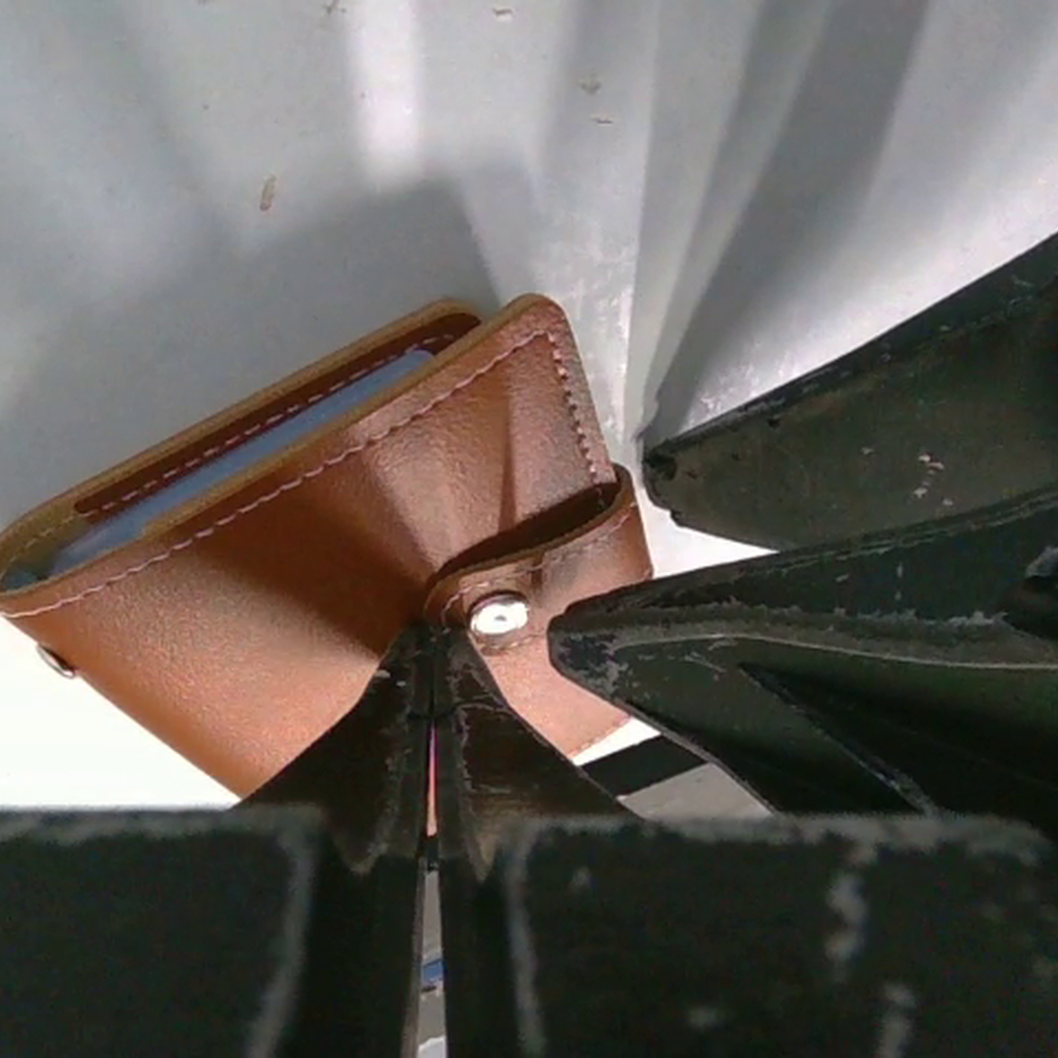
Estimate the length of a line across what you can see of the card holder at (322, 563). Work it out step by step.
True size ≈ 8.0 cm
Edges: (130, 717), (625, 469)
Size in the image = √((625 - 130)² + (717 - 469)²) = 554 px
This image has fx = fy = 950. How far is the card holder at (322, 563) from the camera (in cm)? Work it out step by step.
Distance = focal length · true size / size in the image = 950 · 8.0 / 554 = 13.7 cm
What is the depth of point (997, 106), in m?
0.136
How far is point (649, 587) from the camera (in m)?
0.126
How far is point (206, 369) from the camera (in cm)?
11.8
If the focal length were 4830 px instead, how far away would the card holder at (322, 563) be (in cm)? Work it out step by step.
Distance = focal length · true size / size in the image = 4830 · 8.0 / 554 = 69.7 cm
